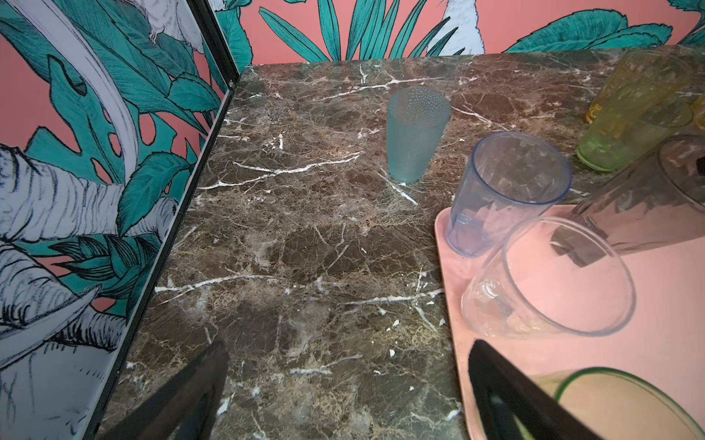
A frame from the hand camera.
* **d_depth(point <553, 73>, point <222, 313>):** 193 mm
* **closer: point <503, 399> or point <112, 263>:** point <503, 399>
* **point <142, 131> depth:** 387 mm
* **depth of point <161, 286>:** 342 mm
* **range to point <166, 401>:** 66 mm
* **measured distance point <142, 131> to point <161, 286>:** 228 mm
